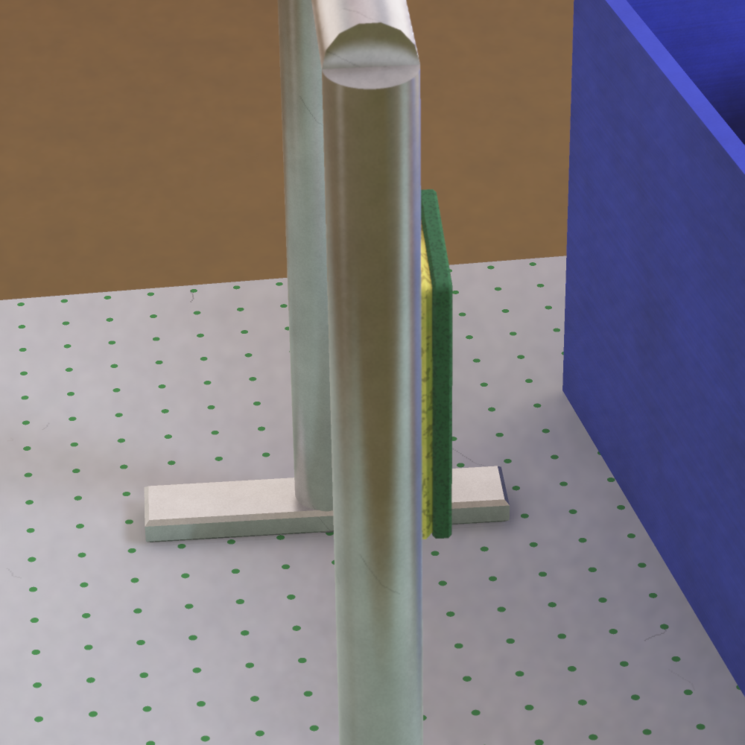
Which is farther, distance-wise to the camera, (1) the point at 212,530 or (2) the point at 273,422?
(2) the point at 273,422

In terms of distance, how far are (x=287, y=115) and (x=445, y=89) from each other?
7.428ft

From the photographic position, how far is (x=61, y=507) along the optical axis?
1207 mm

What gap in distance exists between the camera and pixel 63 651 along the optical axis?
1.12 metres

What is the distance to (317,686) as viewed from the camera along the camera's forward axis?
109.9 cm

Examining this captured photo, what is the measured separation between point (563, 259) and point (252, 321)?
0.17 metres

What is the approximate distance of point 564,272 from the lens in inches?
54.18

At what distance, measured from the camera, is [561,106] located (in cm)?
328.6

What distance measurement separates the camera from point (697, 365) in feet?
3.56

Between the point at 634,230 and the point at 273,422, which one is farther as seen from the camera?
the point at 273,422

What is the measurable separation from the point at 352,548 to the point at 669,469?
1.152 ft

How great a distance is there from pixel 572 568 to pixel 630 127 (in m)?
0.19

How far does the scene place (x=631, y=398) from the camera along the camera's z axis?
1.18 metres

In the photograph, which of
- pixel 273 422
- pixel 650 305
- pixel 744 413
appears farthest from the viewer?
pixel 273 422

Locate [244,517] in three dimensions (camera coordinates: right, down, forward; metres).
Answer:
(-0.056, 0.063, 1.180)

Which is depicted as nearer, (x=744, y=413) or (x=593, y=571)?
(x=744, y=413)

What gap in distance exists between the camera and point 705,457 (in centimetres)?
109.3

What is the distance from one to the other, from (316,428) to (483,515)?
8.7 cm

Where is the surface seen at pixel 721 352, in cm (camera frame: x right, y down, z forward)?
(13.6, -0.8, 105.5)

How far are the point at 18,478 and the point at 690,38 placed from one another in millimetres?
360

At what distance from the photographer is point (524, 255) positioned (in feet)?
9.78

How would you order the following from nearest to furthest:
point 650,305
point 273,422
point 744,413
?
point 744,413
point 650,305
point 273,422

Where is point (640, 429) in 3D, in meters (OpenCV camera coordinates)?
(0.116, 0.025, 1.172)
